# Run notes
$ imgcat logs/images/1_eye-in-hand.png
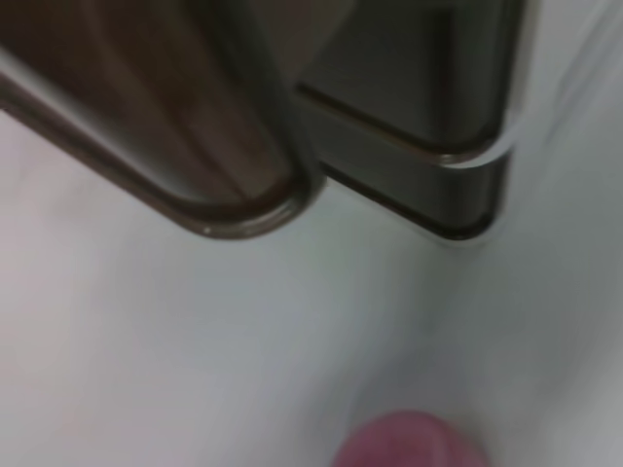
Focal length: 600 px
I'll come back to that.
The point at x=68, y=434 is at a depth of 30.8 centimetres.
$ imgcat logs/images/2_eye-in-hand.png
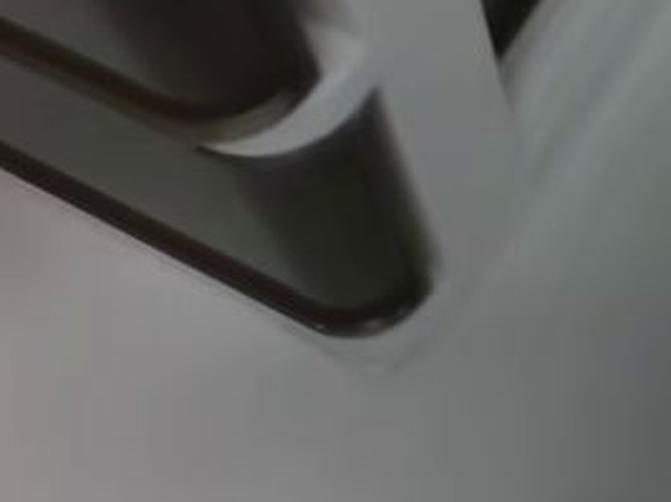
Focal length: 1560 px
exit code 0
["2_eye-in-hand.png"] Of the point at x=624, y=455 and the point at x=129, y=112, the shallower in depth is the point at x=129, y=112.
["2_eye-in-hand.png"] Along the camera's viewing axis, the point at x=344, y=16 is 22.8 centimetres out.
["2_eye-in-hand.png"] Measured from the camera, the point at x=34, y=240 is 35.5 centimetres away.
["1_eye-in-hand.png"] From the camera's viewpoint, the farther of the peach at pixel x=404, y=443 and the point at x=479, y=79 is the peach at pixel x=404, y=443.
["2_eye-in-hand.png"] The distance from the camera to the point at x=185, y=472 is 33.2 centimetres.
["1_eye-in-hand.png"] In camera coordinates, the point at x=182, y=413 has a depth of 30.0 centimetres.
